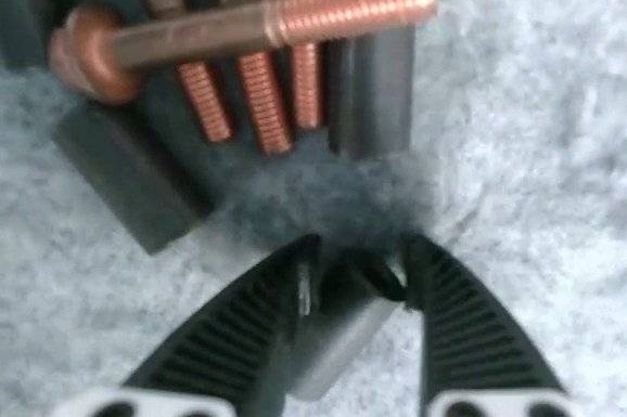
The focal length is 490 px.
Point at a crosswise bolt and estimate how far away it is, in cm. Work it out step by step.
Pixel: (250, 23)
Endpoints: (51, 58), (426, 19)
Size in the image = √((426 − 51)² + (58 − 19)²) = 377 px
Actual size ≈ 7.5 cm
Depth = focal length × actual size ÷ size in the image = 490 × 7.5 ÷ 377 = 9.7 cm
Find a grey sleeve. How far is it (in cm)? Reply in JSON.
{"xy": [331, 339], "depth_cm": 11.3}
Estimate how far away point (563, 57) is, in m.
0.11
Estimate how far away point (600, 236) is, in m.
0.12
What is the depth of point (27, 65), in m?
0.10
